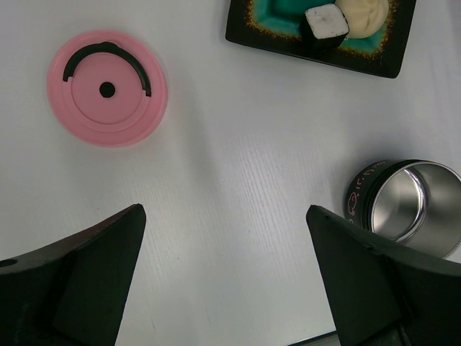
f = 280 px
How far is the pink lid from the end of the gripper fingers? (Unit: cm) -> 22.9
